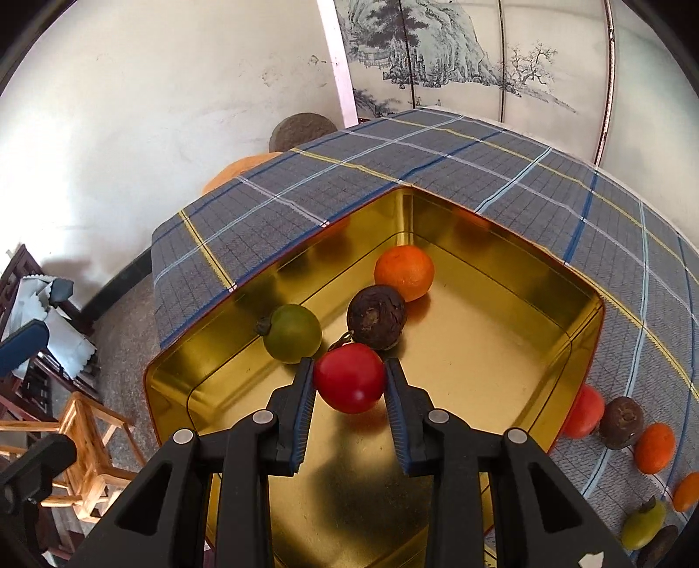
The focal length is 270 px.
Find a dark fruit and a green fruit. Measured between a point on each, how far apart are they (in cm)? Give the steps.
Dark fruit: pixel (377, 314), depth ≈ 15.4 cm
Green fruit: pixel (292, 334), depth ≈ 15.1 cm
Difference across the image ≈ 5.0 cm
Depth difference = 15.4 - 15.1 = 0.3 cm
Distance = √(difference across the image² + depth difference²) = √(5.0² + 0.3²) = 5.0 cm
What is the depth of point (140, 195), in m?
1.090
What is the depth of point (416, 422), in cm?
7.5
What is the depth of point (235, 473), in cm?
5.2
